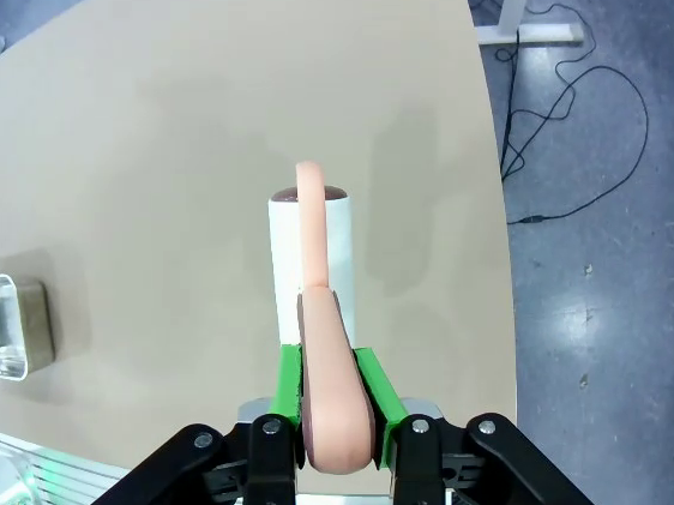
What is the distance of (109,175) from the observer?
0.426m

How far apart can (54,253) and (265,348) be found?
0.297 metres

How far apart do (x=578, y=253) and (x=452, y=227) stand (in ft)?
2.774

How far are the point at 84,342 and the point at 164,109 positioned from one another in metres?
0.278

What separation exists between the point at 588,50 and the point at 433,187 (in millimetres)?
1012

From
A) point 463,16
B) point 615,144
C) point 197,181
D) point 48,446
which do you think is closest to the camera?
point 463,16

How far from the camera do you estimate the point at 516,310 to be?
1.050 m

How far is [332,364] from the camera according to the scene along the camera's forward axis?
0.129 metres

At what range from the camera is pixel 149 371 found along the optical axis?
16.47 inches

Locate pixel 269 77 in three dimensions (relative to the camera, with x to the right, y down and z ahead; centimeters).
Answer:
(-6.3, -16.3, 38.0)

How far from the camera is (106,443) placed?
0.440m

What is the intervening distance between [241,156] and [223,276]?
112mm

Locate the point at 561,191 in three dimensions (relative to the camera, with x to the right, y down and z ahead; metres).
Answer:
(0.577, -0.159, 1.013)

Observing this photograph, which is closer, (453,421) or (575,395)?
(453,421)

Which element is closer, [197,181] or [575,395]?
[197,181]

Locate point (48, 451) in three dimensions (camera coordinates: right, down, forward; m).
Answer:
(-0.573, 0.390, 0.664)

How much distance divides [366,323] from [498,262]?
121mm

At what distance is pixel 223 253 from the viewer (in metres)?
0.393

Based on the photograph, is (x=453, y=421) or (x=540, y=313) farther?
(x=540, y=313)

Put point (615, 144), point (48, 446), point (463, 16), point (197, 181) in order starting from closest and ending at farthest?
point (463, 16) < point (197, 181) < point (48, 446) < point (615, 144)

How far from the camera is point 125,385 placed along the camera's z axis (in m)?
0.428

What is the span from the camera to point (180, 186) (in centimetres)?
40.4

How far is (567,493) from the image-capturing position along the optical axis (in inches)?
2.97
